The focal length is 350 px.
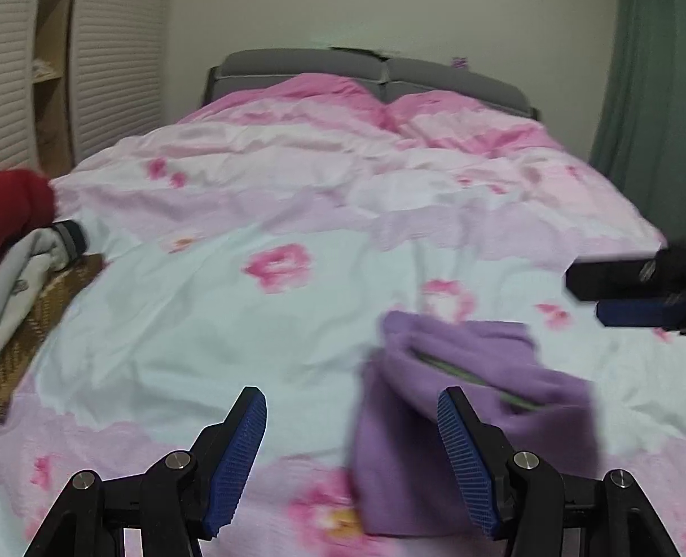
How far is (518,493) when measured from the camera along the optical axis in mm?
61

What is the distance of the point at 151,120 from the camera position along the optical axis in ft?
5.884

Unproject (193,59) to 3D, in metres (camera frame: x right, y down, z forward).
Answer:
(-0.955, -1.418, 1.740)

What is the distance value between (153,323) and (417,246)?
0.302 m

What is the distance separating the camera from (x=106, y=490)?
5.8cm

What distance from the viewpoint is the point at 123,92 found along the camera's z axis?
1.398 m

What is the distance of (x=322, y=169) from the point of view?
1.797ft

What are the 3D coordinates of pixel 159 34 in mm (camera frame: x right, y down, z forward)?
(-1144, -1554, 1541)

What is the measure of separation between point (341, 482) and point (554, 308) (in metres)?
0.310

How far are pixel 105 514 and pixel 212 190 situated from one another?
1.725ft

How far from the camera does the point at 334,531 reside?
18.4 centimetres

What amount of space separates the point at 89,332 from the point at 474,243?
1.496 ft

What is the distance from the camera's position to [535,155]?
2.580 ft

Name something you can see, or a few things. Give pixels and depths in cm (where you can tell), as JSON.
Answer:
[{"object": "bed", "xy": [299, 215], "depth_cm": 44.4}, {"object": "purple garment", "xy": [530, 431]}]

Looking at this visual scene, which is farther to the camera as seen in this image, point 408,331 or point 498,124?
point 498,124

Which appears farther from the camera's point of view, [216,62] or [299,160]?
[216,62]

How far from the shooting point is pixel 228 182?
0.540 m

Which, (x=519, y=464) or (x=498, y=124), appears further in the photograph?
(x=498, y=124)
